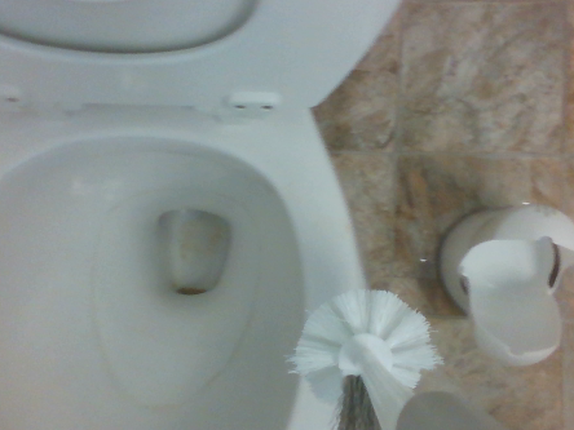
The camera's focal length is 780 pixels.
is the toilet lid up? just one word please yes
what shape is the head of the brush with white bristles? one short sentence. the brush head looks round.
Which of the spot at 248,143 and the small white brush holder seen at 508,284 is at the front, depth-wise? The spot at 248,143 is nearer the lens.
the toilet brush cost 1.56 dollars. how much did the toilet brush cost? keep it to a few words 1.56 dollars
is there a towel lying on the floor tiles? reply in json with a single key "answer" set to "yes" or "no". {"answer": "no"}
Are the camera and the spot at 162,264 more than 15 inches apart? Yep.
What's the camera depth reading for the spot at 45,182? Around 24.3 inches.
